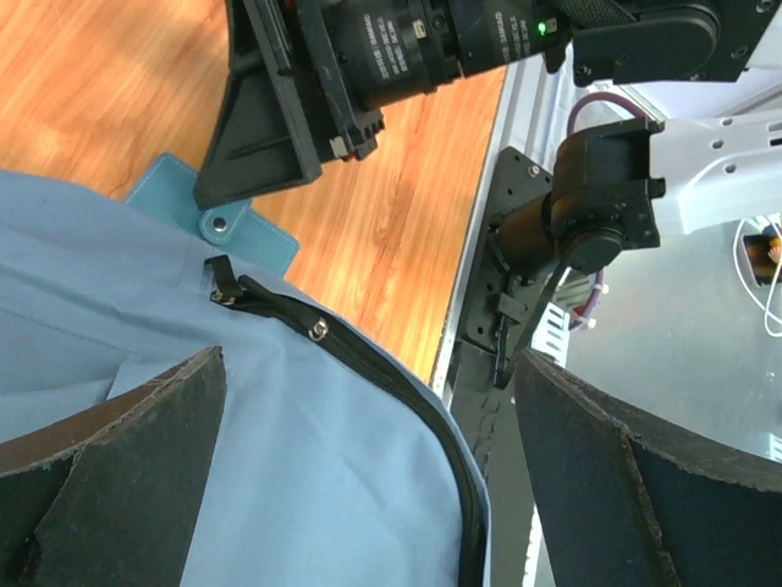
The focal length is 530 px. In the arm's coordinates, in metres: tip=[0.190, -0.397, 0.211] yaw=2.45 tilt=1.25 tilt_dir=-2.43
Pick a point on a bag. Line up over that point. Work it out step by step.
Bag: at (38, 299)
Where the gripper would land: (257, 405)
Offset right in the image: about -0.095 m
Offset up in the image: about 0.036 m
Image right, in the arm's axes = (cos(yaw), sin(yaw)) = (cos(2.45), sin(2.45)) = (-0.770, 0.638)
Image up, in the arm's axes = (-sin(yaw), cos(yaw)) = (-0.638, -0.770)
Move = offset right * image right + offset up * image up = -0.095 * (-0.770, 0.638) + 0.036 * (-0.638, -0.770) = (0.050, -0.088) m
New position = tip + move = (0.190, -0.397) + (0.050, -0.088) = (0.240, -0.485) m
Length of the move = sqrt(0.050^2 + (-0.088)^2) = 0.101 m
Already lined up (within 0.02 m)? 0.101 >= 0.02, so no
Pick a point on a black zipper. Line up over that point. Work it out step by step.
Black zipper: at (254, 300)
Where the gripper would land: (257, 405)
Offset right in the image: about -0.004 m
Offset up in the image: about 0.051 m
Image right, in the arm's axes = (cos(yaw), sin(yaw)) = (cos(2.45), sin(2.45)) = (-0.770, 0.638)
Image up, in the arm's axes = (-sin(yaw), cos(yaw)) = (-0.638, -0.770)
Move = offset right * image right + offset up * image up = -0.004 * (-0.770, 0.638) + 0.051 * (-0.638, -0.770) = (-0.029, -0.042) m
New position = tip + move = (0.190, -0.397) + (-0.029, -0.042) = (0.161, -0.439) m
Length of the move = sqrt((-0.029)^2 + (-0.042)^2) = 0.051 m
Already lined up (within 0.02 m)? 0.051 >= 0.02, so no
